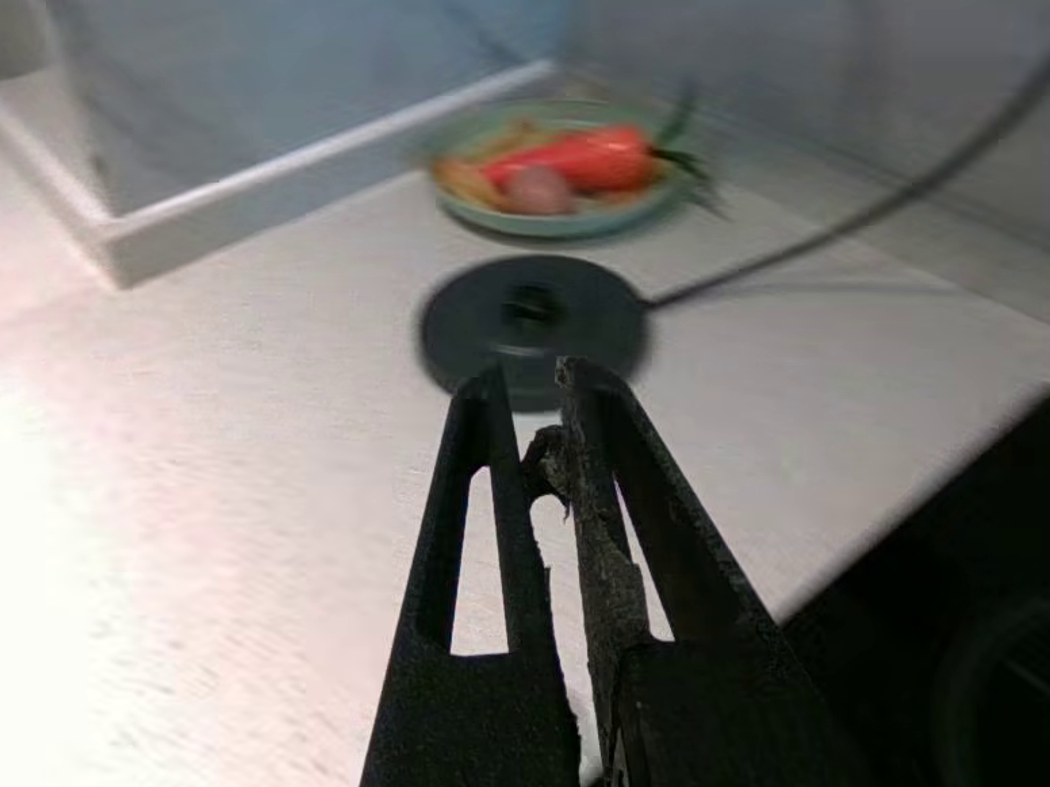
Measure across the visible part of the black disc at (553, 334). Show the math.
Real size ≈ 13.3 cm
Edges: (421, 334), (646, 334)
Apparent size = 646 - 421 = 225 px
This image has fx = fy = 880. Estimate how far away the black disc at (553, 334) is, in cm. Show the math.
Distance from the camera = focal length × real size / apparent size = 880 × 13.3 / 225 = 52.0 cm
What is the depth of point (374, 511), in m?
0.435
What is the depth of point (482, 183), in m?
0.635
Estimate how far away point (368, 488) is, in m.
0.446
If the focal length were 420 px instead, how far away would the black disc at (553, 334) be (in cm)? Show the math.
Distance from the camera = focal length × real size / apparent size = 420 × 13.3 / 225 = 24.8 cm
